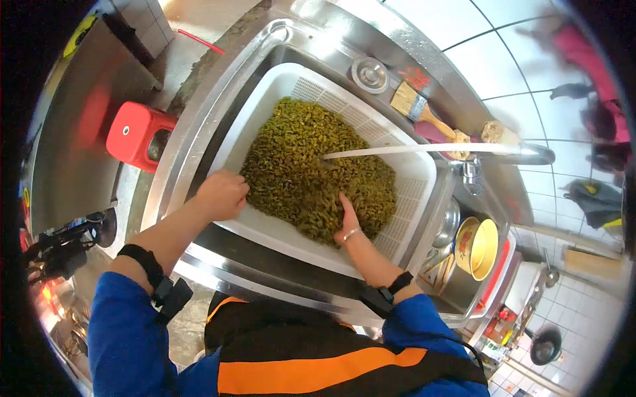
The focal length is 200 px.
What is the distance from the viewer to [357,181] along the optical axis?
0.493 metres

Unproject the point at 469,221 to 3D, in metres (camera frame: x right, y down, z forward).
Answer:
(0.599, 0.056, 0.717)

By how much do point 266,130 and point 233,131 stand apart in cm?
11.7

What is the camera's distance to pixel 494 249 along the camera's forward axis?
672 mm

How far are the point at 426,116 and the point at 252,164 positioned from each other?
1.349 feet

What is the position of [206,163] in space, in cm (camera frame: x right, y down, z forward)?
(-21.6, -8.0, 30.8)

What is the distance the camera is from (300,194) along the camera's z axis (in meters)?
0.489

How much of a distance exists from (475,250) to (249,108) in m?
0.963

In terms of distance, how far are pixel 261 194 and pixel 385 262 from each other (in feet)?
1.019

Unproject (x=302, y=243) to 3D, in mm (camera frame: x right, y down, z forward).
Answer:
(-60, 79, 455)

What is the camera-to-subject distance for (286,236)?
44.5cm

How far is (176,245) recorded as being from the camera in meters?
0.217

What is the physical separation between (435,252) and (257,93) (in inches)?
32.79

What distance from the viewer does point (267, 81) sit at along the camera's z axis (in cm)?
32.7

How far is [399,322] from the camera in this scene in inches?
11.03

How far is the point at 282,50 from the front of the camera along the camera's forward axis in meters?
0.305

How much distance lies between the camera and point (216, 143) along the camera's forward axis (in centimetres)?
30.7

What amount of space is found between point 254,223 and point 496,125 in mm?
592
